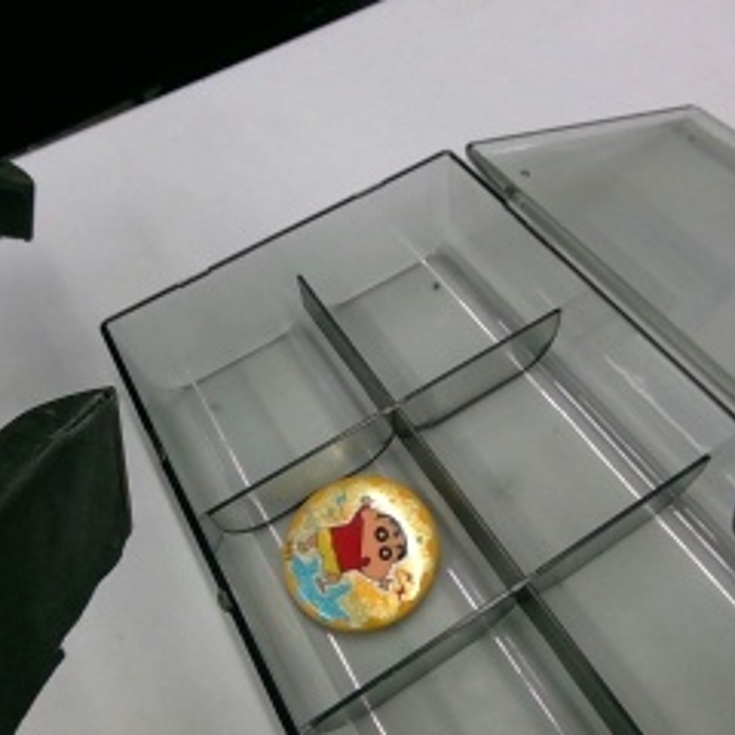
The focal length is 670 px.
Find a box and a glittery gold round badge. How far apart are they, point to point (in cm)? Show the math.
Box: at (497, 375), depth: about 20.5 cm
Glittery gold round badge: at (362, 552), depth: about 18.2 cm
Difference in the image plane: about 6.3 cm
Depth difference = 20.5 - 18.2 = 2.3 cm
Total distance = sqrt(difference in the image plane^2 + depth difference^2) = sqrt(6.3^2 + 2.3^2) = 6.7 cm
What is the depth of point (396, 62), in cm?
31.9
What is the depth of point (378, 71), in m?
0.317
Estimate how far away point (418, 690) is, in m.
0.167
